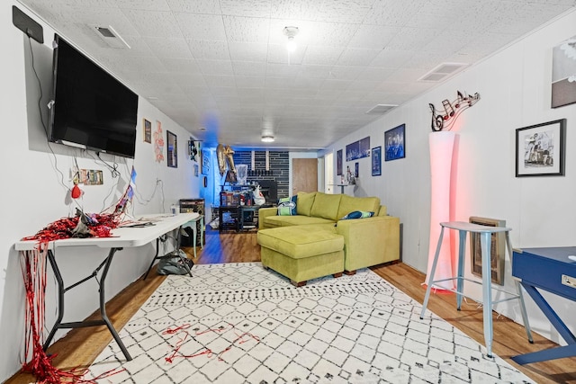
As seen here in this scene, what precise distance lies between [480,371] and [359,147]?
4.41 metres

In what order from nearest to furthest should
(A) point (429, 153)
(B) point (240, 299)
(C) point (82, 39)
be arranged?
(C) point (82, 39) → (B) point (240, 299) → (A) point (429, 153)

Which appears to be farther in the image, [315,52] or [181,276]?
[181,276]

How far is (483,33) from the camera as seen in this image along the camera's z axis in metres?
2.07

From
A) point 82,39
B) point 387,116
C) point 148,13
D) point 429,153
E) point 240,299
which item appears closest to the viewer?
point 148,13

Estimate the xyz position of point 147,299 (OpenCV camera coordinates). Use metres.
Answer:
(-1.39, 1.06, 2.71)

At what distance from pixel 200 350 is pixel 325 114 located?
3677 mm

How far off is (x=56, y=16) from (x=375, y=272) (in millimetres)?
3861

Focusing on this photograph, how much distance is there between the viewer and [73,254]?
6.97ft

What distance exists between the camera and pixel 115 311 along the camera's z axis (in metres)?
2.46

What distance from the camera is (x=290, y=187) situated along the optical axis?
9117 mm

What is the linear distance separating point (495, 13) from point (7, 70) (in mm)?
3052

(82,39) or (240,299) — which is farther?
(240,299)

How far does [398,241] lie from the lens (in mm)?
3844

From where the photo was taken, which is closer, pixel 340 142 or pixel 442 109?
pixel 442 109

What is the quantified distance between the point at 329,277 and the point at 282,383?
1.84 metres

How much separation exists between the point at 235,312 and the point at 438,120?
294cm

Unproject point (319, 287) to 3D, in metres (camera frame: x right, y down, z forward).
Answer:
(0.35, 1.04, 2.99)

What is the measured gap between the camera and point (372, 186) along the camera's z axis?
16.5 feet

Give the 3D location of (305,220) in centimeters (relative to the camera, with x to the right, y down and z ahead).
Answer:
(31, 51, 484)

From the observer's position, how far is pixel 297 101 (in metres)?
3.70

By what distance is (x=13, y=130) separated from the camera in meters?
1.63

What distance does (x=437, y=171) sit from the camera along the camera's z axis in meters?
2.81
